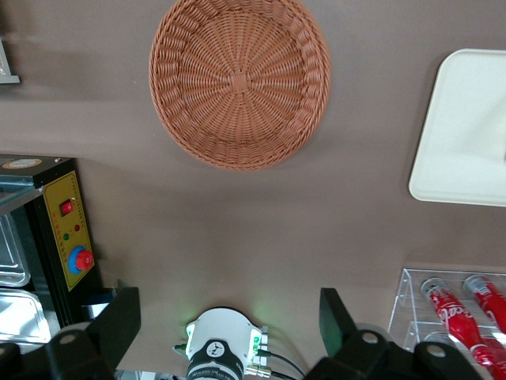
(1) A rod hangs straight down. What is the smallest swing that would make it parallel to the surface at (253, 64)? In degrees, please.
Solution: 89
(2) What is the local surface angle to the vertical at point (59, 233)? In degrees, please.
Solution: 1
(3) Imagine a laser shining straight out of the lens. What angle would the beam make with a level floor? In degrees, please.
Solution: 67
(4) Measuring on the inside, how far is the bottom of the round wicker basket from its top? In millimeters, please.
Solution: 44
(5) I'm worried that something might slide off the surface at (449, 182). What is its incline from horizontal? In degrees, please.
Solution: 1
